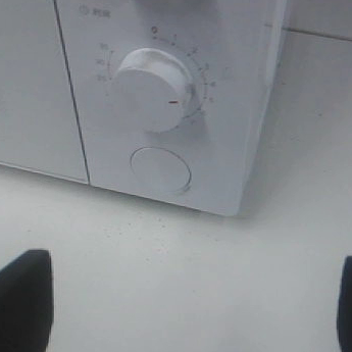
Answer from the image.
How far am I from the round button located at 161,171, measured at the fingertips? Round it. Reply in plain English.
The round button located at 161,171 sits 17 cm from the gripper's fingertips.

